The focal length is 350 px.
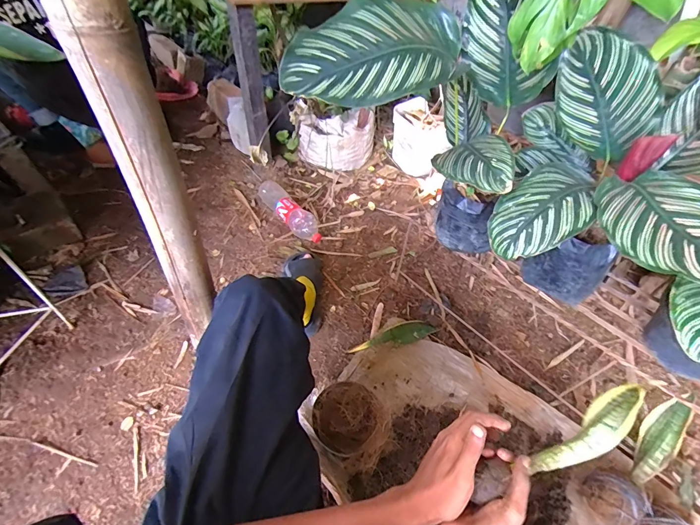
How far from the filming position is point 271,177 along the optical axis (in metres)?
1.414

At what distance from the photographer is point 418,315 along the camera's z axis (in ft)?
3.382

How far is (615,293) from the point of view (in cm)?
111.6

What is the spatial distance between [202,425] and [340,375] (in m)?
0.482

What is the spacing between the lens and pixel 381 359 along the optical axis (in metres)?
0.915

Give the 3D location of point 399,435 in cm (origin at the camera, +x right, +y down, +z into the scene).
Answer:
(11.3, 39.2, 79.1)

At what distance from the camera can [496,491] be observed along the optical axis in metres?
0.386

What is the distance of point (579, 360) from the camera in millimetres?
973

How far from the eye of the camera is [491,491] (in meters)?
0.387

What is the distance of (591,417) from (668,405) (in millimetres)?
447

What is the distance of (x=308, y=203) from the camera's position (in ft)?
4.436

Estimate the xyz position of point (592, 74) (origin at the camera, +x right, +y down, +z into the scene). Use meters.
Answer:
(0.364, -0.282, 0.524)

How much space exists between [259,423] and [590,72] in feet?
2.254

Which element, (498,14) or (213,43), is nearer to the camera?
(498,14)

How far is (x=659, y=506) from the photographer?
68.2cm

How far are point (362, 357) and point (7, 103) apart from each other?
1.658 m

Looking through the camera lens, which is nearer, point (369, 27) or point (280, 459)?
point (280, 459)

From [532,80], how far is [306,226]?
0.825m

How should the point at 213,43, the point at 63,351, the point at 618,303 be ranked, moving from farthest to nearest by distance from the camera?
the point at 213,43 > the point at 618,303 > the point at 63,351

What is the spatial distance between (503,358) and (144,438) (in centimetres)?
89.1

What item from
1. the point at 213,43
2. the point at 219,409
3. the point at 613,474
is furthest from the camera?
the point at 213,43

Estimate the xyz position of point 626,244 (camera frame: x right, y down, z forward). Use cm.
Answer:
(36.1, -2.4, 45.6)
